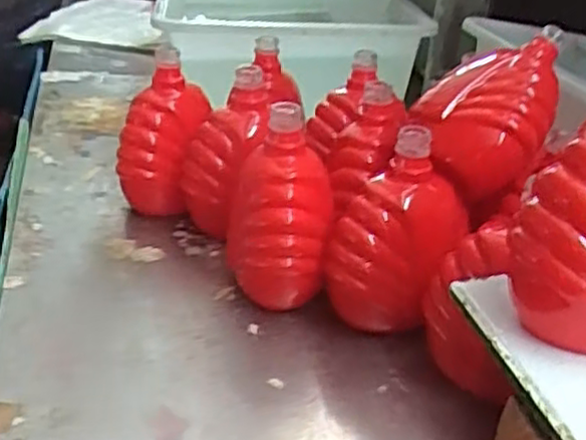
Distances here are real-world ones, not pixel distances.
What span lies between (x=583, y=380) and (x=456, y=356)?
19.9 centimetres

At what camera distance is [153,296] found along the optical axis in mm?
685

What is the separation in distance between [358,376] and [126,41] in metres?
0.948

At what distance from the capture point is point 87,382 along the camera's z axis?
1.868ft

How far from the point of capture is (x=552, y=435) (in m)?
0.355

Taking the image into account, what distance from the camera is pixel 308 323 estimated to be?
2.155 feet

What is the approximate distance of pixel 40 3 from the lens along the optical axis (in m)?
1.517

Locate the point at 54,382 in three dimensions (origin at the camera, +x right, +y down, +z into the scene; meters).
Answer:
(-0.182, 0.124, 0.568)

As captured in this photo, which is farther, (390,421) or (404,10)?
(404,10)

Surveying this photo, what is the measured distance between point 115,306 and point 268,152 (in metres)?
0.197

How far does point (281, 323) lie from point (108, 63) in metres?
0.910

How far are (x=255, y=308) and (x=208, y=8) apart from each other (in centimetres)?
74.8

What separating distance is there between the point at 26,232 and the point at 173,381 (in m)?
0.292

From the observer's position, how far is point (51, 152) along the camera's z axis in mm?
971

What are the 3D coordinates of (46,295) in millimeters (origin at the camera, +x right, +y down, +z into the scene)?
(-225, 69, 681)

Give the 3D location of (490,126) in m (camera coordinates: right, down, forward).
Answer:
(0.157, -0.075, 0.585)

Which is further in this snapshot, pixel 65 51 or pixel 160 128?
pixel 65 51

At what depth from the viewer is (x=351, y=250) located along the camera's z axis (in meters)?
0.611

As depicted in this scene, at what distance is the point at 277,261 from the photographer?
24.52 inches

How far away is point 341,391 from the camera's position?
0.570m

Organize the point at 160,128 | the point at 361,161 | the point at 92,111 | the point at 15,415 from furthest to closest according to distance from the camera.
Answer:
the point at 92,111, the point at 160,128, the point at 361,161, the point at 15,415

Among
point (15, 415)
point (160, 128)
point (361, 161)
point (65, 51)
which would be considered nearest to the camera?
point (15, 415)

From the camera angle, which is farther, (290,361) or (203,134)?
(203,134)
